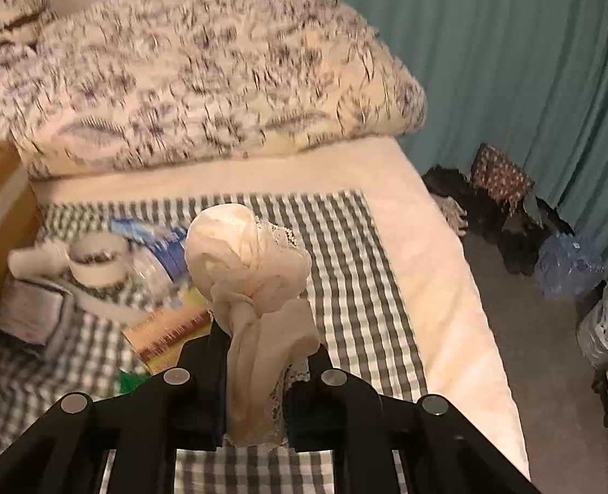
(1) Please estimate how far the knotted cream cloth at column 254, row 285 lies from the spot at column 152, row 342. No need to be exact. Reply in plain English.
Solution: I get 220 millimeters.
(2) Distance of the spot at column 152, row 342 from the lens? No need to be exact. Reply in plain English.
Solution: 272 millimeters or so.
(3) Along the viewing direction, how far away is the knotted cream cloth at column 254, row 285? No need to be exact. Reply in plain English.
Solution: The depth is 103 millimeters.
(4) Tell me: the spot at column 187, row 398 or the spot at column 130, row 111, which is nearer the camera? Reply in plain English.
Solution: That would be the spot at column 187, row 398.
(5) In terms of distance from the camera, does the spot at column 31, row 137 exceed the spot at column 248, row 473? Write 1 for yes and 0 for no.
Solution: 1
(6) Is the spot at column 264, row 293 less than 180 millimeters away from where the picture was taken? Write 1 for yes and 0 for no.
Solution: 1
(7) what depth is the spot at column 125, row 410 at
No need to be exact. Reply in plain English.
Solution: Close to 61 millimeters.
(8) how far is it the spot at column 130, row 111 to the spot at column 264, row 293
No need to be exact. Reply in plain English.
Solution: My estimate is 506 millimeters.
